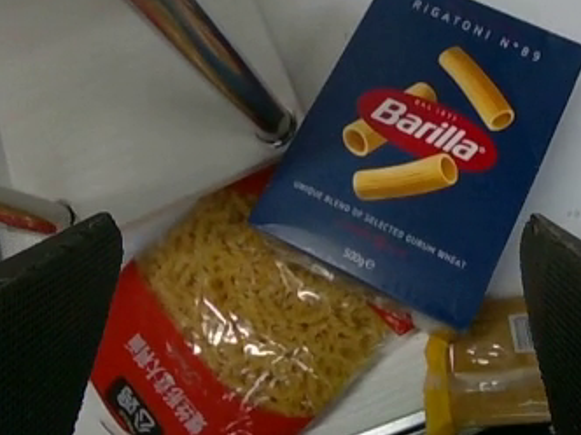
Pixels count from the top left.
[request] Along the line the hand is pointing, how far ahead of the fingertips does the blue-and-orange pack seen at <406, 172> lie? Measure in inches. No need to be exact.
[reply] Looks like 6 inches.
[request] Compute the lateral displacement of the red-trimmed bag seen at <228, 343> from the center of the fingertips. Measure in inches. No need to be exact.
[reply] It's 3 inches left.
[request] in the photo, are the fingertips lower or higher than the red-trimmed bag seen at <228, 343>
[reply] The fingertips are higher in the photo.
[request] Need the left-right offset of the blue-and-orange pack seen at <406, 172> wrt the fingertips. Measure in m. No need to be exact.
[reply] Roughly 0.04 meters right.
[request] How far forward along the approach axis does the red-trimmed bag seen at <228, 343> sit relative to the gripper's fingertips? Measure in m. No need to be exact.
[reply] 0.10 meters ahead.
